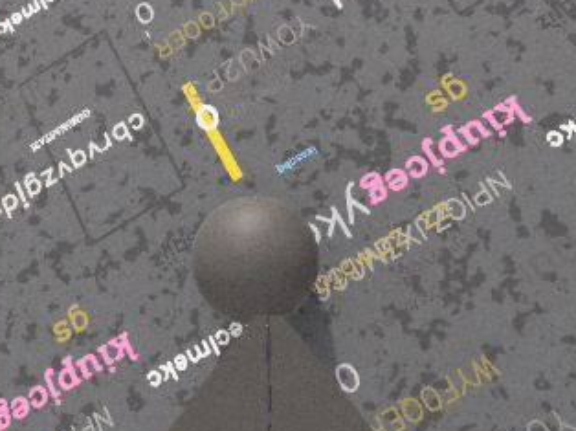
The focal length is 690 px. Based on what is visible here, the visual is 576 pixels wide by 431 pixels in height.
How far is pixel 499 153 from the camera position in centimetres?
24.1

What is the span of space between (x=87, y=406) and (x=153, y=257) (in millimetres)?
59

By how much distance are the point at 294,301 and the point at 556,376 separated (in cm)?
8.7

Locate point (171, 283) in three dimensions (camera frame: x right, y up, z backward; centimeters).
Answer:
(-4.4, -2.5, -25.9)

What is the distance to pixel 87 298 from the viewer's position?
0.872 ft

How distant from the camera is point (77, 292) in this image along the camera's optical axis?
267mm

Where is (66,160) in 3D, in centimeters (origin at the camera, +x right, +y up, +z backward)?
(-9.0, 2.2, -27.7)

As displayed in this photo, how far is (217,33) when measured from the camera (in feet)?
0.890

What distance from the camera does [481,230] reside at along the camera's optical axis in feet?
0.781

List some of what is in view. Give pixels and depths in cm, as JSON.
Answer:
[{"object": "ball", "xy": [254, 259], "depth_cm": 21.0}]

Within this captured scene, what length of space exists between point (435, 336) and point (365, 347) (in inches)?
0.93

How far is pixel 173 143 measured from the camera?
26.8cm

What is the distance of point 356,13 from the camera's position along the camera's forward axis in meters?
0.260

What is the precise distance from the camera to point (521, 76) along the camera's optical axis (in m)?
0.243
